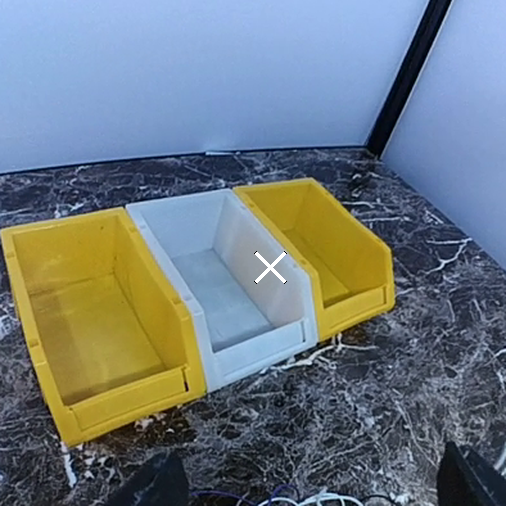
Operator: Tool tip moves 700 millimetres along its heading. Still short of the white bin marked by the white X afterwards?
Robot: Nope
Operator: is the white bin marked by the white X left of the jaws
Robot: Yep
